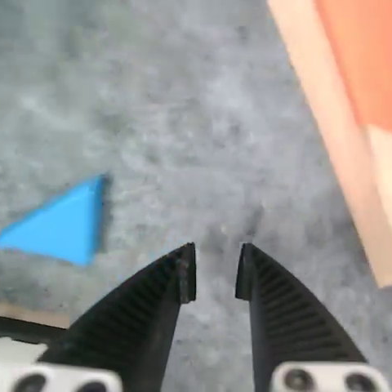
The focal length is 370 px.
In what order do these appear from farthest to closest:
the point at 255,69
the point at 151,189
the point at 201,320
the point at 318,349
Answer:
the point at 201,320 > the point at 151,189 > the point at 255,69 > the point at 318,349

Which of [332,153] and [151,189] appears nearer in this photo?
[332,153]

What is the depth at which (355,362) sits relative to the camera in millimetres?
79

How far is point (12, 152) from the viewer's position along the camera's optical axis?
0.13m

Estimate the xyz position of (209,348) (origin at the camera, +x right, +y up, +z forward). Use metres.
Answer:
(0.006, -0.068, 0.167)

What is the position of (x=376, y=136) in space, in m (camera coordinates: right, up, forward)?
(0.055, 0.018, 0.111)

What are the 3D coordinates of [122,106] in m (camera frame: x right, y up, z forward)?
(-0.022, 0.028, 0.115)

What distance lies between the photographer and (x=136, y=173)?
126 mm

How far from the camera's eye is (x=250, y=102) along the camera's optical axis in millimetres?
111

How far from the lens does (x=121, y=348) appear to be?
0.08 meters

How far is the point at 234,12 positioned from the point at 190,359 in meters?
0.14

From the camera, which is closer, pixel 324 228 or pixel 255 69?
pixel 255 69

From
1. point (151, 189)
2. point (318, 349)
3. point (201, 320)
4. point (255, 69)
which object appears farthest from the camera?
point (201, 320)

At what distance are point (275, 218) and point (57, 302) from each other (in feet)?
0.32

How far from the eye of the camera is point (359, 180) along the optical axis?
0.11m

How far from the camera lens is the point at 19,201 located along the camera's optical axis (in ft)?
0.44

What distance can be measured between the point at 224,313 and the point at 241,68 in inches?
3.92

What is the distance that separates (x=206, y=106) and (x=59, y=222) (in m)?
0.07

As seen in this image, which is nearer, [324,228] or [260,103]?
[260,103]

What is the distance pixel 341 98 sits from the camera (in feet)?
0.33

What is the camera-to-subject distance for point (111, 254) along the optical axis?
0.14 meters

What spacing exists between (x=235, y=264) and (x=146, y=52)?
8.2cm

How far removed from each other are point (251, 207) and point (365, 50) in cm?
6.0
